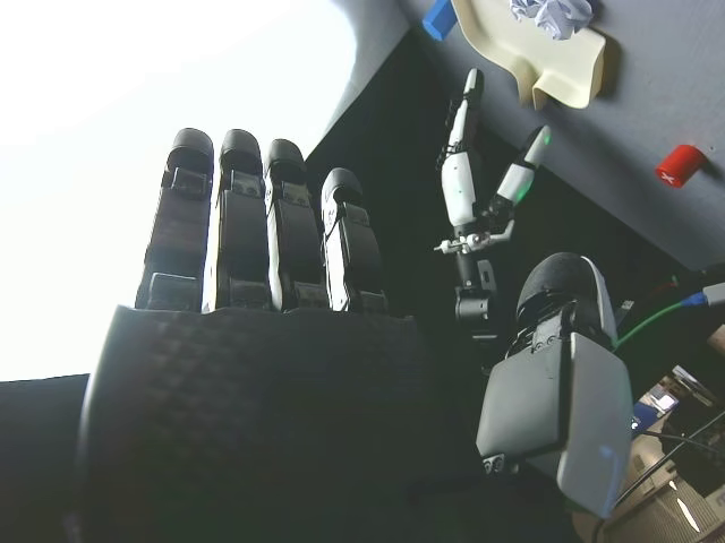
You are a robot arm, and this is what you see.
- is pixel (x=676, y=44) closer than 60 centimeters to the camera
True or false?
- true
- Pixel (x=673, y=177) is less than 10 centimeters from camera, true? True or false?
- false
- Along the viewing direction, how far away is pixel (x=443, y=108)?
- 78.2 centimeters
